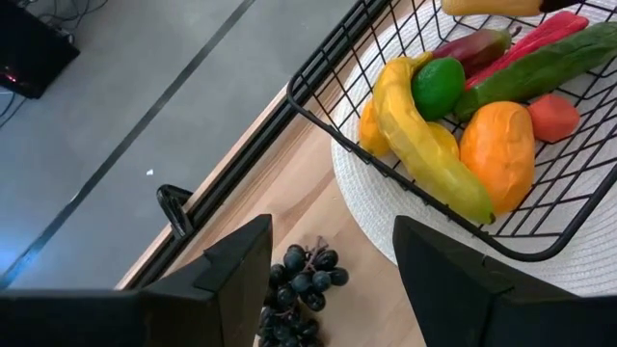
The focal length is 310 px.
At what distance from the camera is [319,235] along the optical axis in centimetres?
34.5

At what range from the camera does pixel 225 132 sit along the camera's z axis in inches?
59.69

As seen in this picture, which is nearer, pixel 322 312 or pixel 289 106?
pixel 322 312

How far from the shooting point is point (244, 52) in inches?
64.22

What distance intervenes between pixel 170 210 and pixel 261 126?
0.155 meters

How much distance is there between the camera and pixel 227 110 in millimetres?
1552

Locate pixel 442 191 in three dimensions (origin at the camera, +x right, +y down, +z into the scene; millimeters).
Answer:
(110, 13, 262)

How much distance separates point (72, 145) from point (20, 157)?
448 millimetres

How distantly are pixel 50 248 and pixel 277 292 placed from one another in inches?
78.31

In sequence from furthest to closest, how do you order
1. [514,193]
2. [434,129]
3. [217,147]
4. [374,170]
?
[217,147] > [374,170] > [434,129] > [514,193]

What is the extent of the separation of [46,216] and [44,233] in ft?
0.329

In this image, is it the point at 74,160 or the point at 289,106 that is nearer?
the point at 289,106

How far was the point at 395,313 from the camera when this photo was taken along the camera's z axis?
299 millimetres

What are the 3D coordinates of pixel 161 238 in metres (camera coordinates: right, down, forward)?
(-0.188, 0.079, 0.391)

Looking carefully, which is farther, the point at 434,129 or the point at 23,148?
the point at 23,148

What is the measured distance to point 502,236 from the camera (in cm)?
28.2

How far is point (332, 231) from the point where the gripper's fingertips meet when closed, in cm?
23.7

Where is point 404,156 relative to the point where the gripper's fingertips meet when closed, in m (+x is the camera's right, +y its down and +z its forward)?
(0.071, -0.036, 0.159)

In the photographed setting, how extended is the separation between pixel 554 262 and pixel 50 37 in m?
2.687

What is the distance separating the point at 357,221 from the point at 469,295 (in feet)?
0.891

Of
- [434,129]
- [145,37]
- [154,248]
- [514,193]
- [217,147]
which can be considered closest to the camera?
[514,193]

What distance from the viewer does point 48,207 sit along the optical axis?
1.780 metres

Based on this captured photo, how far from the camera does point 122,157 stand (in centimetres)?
169.7

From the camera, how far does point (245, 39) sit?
1657 millimetres

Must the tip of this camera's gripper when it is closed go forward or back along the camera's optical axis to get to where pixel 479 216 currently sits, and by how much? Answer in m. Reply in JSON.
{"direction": "forward", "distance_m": 0.145}

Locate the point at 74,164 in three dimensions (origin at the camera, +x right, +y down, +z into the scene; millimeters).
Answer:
(-1383, -69, 1810)

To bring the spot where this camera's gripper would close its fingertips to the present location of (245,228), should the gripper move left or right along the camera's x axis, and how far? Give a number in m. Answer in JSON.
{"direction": "left", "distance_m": 0.029}
